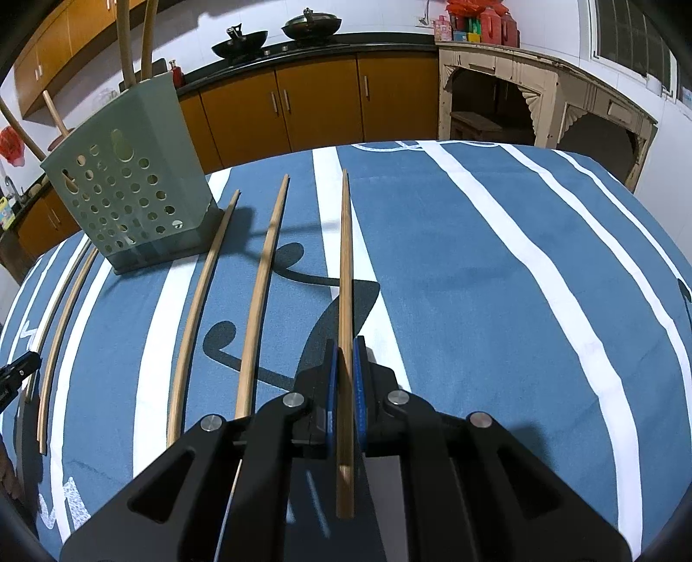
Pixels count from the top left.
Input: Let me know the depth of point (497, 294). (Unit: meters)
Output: 0.14 meters
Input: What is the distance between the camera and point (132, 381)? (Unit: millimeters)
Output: 121 millimeters
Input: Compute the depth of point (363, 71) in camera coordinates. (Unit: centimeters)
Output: 95 centimeters
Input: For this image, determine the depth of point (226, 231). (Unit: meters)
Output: 0.21 meters
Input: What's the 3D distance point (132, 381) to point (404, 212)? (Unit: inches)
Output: 9 inches
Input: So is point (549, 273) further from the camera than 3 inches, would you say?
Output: yes
